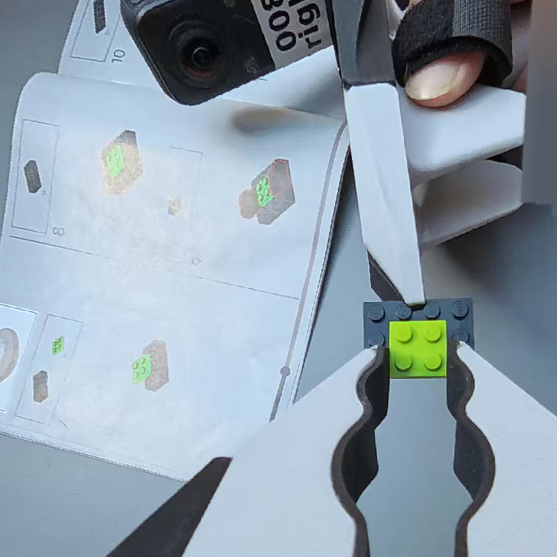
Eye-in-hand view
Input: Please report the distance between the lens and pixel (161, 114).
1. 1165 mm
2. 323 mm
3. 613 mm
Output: 2.
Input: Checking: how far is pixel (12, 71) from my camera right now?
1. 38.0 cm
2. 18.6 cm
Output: 1.
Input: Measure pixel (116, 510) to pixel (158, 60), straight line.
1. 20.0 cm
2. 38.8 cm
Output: 1.
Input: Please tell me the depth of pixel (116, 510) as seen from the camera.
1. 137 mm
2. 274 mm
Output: 2.
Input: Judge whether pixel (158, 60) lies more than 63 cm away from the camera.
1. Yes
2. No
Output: 2.
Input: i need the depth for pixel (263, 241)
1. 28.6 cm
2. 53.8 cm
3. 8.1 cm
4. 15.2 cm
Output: 1.
